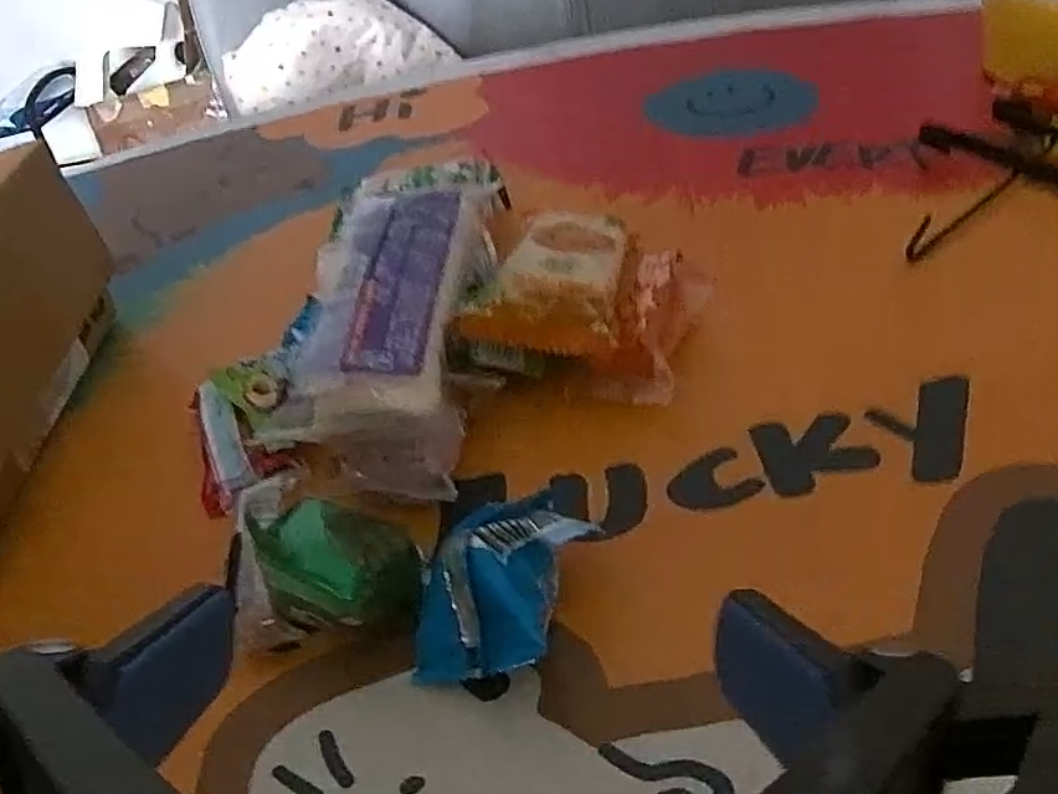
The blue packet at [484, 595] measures 0.037 metres across.
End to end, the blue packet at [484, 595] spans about 0.057 metres.
